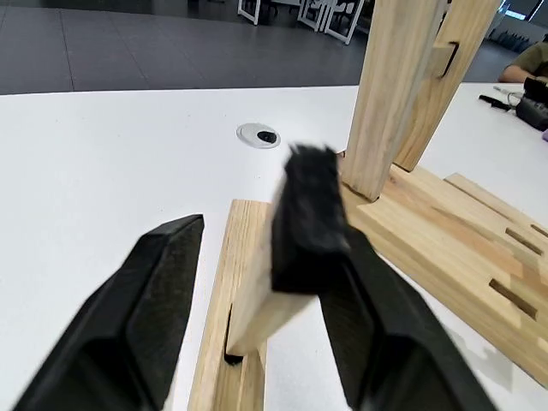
Estimate the distance that separates the surface at <247, 351> and the surface at <22, 175>. I need it in cm. Leave out the unit.
24.3
please estimate depth for the surface at <15, 383>
I need it in cm. Leave out the unit.
12.5
I'd like the distance from the camera to the surface at <372, 104>. I need it in cm. Leave out the unit.
19.4
I want to know how far the surface at <22, 175> is from the camera. I need it in cm. Leave out the unit.
22.1
If I drew a straight line from the surface at <431, 293> to the surface at <15, 383>, how long would it be in cm? Leave out the unit.
27.1
